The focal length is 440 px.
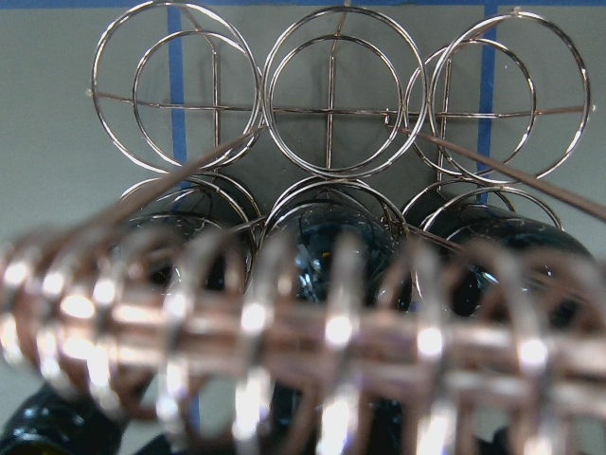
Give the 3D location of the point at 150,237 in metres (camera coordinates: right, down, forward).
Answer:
(-0.059, 0.004, 0.169)

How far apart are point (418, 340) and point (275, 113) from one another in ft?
0.868

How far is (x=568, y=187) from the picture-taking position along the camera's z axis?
1.155 ft

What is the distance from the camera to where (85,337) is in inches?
5.41

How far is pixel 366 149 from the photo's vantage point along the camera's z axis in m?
0.345

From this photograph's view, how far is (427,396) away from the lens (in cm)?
10.6

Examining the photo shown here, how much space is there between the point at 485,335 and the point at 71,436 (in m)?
0.103

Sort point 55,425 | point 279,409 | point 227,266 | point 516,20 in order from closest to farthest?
point 55,425, point 279,409, point 227,266, point 516,20

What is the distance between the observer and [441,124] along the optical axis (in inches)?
13.47

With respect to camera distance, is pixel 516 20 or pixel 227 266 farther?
pixel 516 20

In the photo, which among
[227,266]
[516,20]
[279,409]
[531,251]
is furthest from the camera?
[516,20]

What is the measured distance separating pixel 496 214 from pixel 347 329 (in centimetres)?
14.8

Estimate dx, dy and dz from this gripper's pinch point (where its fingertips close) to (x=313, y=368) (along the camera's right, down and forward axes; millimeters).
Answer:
(-10, -23, -51)

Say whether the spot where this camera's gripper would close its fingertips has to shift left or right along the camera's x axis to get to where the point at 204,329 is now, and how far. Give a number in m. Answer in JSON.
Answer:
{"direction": "left", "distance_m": 0.032}

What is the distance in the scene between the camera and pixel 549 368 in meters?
0.103

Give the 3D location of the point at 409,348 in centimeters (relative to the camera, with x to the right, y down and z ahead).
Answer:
(2.6, 3.0, 10.8)

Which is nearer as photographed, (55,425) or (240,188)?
(55,425)

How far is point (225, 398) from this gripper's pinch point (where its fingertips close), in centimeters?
25.1

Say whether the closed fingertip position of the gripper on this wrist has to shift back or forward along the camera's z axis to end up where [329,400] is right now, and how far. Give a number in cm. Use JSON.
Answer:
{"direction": "back", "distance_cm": 5.3}

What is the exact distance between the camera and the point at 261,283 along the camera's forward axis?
0.170 m

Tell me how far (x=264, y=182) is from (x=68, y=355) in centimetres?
22.8

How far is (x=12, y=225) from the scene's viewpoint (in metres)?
0.353

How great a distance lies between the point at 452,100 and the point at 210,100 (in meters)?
0.186

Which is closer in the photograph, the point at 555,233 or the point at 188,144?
the point at 555,233

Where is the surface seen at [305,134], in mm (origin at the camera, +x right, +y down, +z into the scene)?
(0, -73, 343)

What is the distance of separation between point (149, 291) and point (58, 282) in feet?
0.172

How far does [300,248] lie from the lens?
0.190 metres
